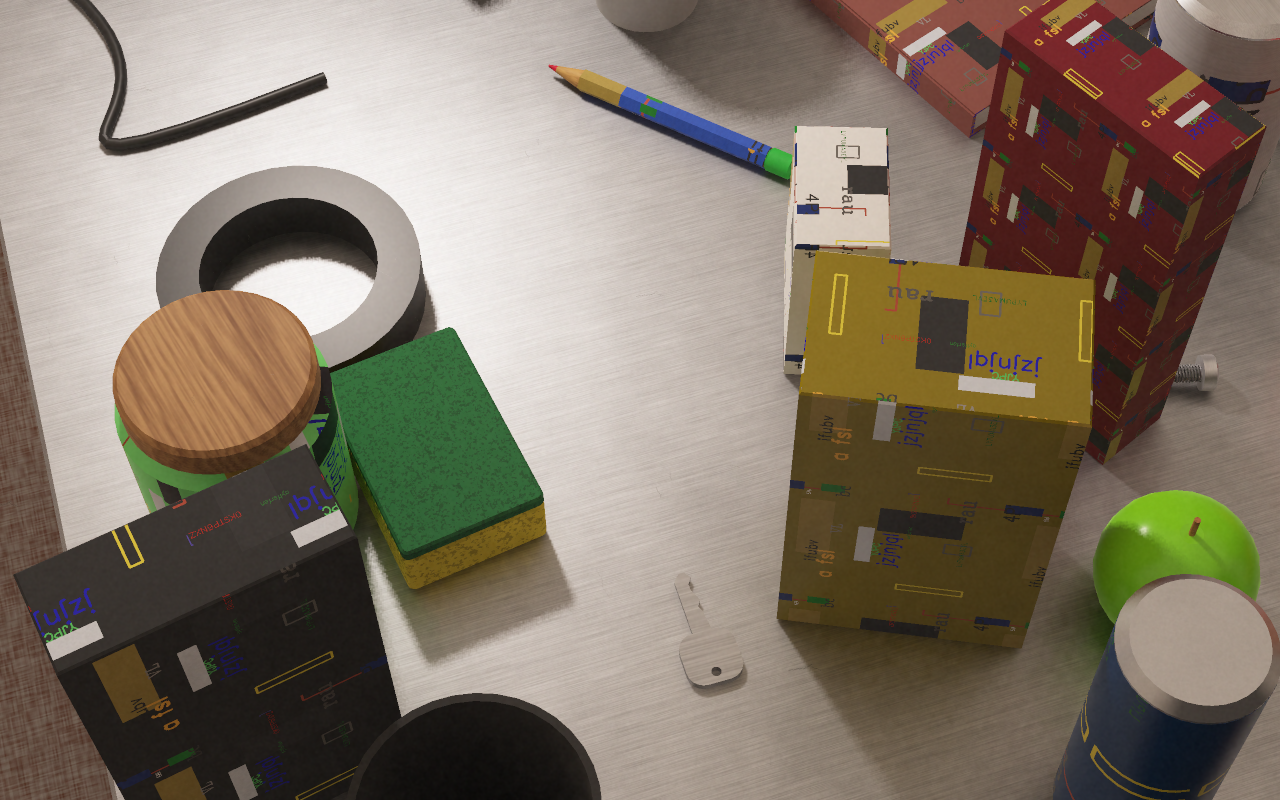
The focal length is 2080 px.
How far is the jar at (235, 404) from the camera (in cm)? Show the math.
Actual span ≈ 8.1 cm
Opposite edges: (113, 395), (339, 413)
Span in pixels = √((339 − 113)² + (413 − 395)²) = 227 px
Distance = focal length × actual span / span in pixels = 2080 × 8.1 / 227 = 74.2 cm
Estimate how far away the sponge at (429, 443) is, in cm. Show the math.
Actual span ≈ 9.6 cm
Opposite edges: (387, 351), (483, 559)
Span in pixels = √((483 − 387)² + (559 − 351)²) = 229 px
Distance = focal length × actual span / span in pixels = 2080 × 9.6 / 229 = 87.2 cm
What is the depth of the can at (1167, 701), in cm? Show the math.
Actual span ≈ 5.1 cm
Opposite edges: (1095, 673), (1249, 733)
Span in pixels = √((1249 − 1095)² + (733 − 673)²) = 165 px
Distance = focal length × actual span / span in pixels = 2080 × 5.1 / 165 = 64.3 cm
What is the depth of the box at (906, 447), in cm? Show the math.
Actual span ≈ 9.5 cm
Opposite edges: (795, 436), (1079, 466)
Span in pixels = √((1079 − 795)² + (466 − 436)²) = 286 px
Distance = focal length × actual span / span in pixels = 2080 × 9.5 / 286 = 69.1 cm
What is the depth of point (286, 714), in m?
0.708
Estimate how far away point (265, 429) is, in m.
0.741
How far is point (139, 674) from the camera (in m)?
0.641
